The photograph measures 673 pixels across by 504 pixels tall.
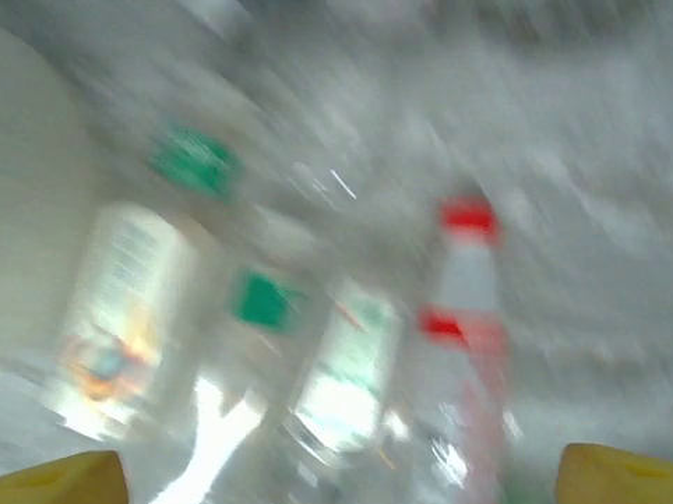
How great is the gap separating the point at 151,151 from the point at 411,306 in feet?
0.612

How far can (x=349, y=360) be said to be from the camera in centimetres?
28.2

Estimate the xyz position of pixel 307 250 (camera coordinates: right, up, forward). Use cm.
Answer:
(-1.8, 0.1, 33.4)

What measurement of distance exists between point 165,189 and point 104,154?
0.045 metres

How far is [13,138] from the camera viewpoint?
0.960 ft

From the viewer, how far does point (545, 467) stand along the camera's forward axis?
327mm

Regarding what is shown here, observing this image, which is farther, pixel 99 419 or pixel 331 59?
pixel 331 59

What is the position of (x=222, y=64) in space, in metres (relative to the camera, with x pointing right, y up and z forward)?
(-0.069, 0.113, 0.332)

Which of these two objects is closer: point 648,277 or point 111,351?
point 111,351

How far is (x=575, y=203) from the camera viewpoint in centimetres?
31.7

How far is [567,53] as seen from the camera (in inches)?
12.33

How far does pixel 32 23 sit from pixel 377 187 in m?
0.238

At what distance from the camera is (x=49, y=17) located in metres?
0.340

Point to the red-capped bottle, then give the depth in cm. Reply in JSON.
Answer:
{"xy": [454, 408], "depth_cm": 32.5}

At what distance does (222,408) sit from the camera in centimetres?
34.4

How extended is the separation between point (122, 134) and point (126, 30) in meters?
0.064

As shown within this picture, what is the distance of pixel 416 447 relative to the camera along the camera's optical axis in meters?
0.333

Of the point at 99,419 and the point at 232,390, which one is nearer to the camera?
the point at 99,419
